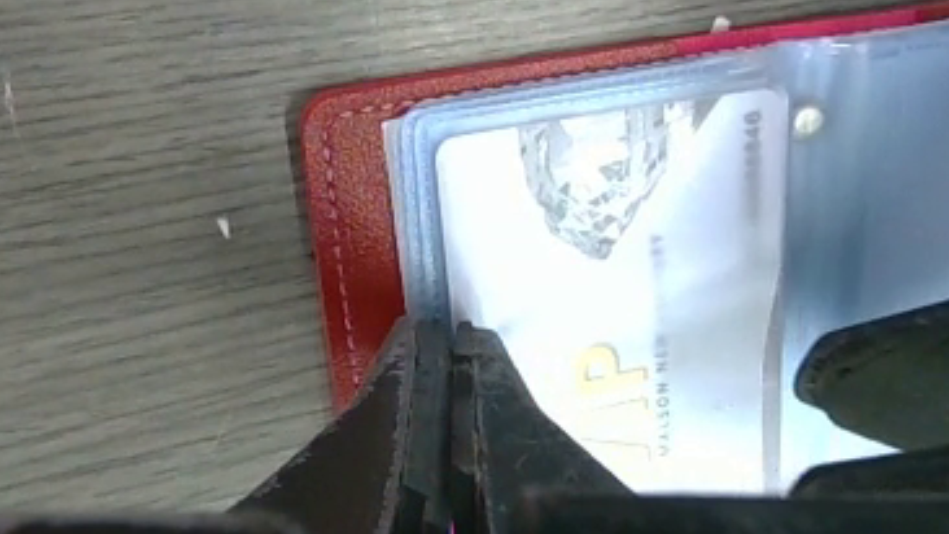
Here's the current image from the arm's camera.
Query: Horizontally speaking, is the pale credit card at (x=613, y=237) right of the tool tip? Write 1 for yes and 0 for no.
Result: 1
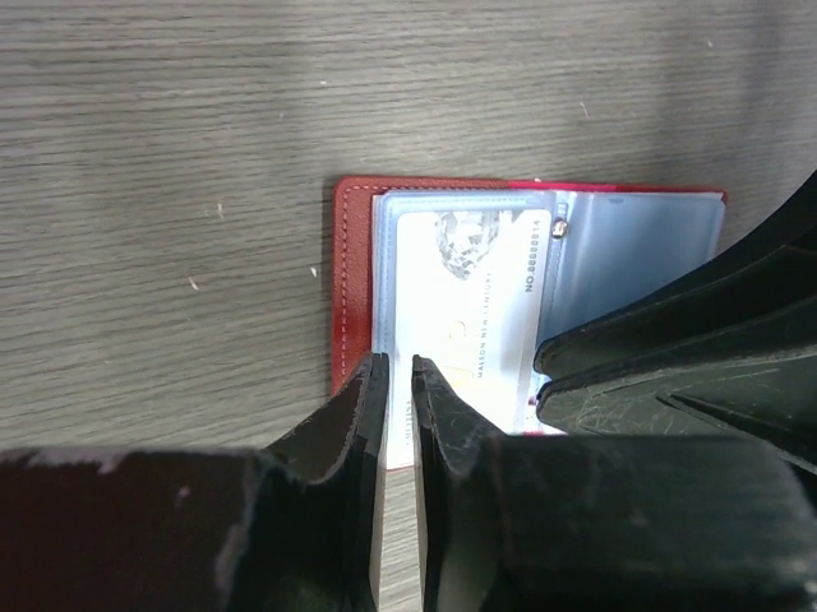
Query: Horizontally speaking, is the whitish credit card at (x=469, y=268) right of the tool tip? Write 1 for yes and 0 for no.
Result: 1
